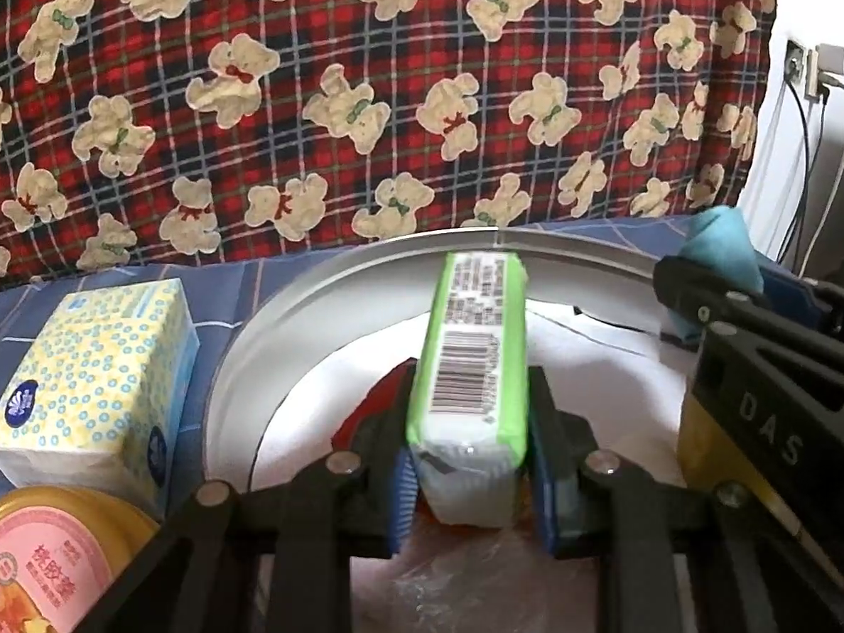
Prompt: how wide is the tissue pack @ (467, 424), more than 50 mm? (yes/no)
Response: No

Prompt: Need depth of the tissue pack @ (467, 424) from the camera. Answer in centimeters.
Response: About 8.3 cm

